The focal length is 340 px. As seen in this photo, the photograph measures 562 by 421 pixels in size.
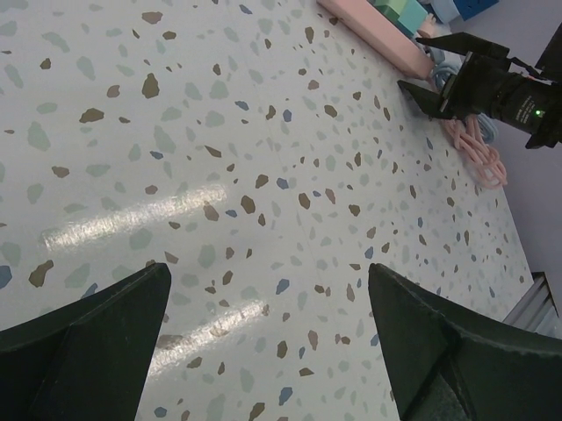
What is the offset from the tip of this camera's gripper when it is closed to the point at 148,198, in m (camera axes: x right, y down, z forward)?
(-0.107, -0.037, 0.138)

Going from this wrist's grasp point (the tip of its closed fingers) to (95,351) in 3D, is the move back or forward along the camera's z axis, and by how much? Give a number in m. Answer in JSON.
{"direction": "back", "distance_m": 0.059}

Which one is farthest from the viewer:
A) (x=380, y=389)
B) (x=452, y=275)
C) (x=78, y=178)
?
(x=452, y=275)

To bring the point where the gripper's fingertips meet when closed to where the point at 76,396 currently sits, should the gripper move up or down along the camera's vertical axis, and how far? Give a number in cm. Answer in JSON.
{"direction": "down", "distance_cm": 1.9}

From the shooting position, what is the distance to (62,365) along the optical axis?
0.076m

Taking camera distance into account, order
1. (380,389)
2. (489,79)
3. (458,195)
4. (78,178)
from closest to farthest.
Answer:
(78,178)
(380,389)
(489,79)
(458,195)

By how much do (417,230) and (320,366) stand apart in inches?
9.60

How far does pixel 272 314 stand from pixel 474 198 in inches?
17.82

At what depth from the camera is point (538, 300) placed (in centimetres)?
66.4

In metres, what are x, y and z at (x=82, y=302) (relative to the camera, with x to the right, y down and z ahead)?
(-0.059, 0.026, 0.098)

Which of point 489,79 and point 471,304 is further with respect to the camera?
point 471,304

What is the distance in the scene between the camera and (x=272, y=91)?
1.252ft

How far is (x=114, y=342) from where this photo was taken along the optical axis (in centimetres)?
9.9

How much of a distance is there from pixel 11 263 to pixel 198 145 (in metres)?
0.169

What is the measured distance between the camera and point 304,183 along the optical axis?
384mm

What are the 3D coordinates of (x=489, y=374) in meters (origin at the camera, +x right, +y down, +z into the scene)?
(0.038, 0.030, 0.063)

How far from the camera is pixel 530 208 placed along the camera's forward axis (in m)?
0.672

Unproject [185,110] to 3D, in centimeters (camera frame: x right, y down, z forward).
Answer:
(-9.4, -9.7, 31.9)

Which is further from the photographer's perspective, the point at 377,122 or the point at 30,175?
the point at 377,122

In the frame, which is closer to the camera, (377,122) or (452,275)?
(377,122)

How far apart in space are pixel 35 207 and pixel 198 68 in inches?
7.45

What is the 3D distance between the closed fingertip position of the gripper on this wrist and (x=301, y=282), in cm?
21.7

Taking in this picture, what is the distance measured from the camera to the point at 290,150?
0.381 m

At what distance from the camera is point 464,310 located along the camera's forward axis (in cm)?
9.2

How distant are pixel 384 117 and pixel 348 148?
0.099m

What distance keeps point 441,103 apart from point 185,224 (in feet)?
1.255

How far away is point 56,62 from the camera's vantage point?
0.264 meters
